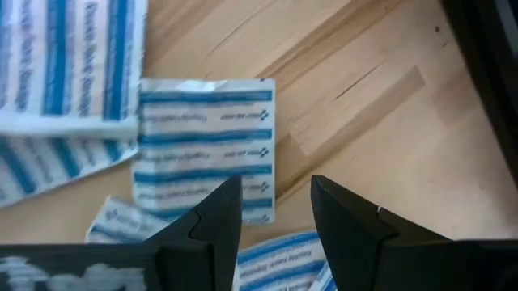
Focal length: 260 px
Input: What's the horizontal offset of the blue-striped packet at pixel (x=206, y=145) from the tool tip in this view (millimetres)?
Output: left 32 millimetres
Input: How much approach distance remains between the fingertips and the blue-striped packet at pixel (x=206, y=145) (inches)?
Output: 0.3 inches
